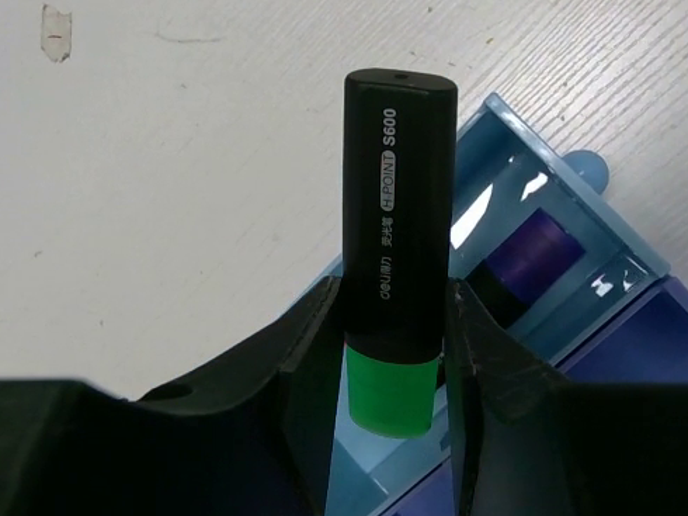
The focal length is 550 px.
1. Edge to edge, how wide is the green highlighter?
approximately 0.025 m
